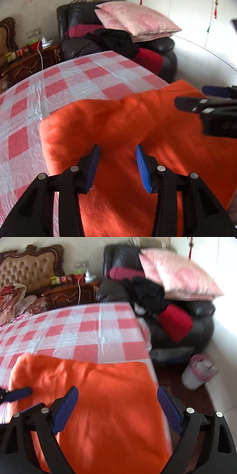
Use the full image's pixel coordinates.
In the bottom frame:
Where along the depth axis is the orange pants at (x=99, y=392), counting from the camera?
a: 0.082 metres b: 0.147 metres
b
What's the distance from my viewpoint to point (x=195, y=321)?
a: 0.383 metres b: 0.598 metres c: 0.246 metres d: 0.158 metres
b
Point (x=125, y=408) — depth?
a: 0.132 metres b: 0.311 metres c: 0.202 metres d: 0.479 metres
a
Checking: how far is point (x=42, y=319) from my camera right now?
a: 0.163 metres b: 0.355 metres
b
What's the depth to point (x=204, y=370)?
a: 0.898 metres b: 0.442 metres c: 0.630 metres
c
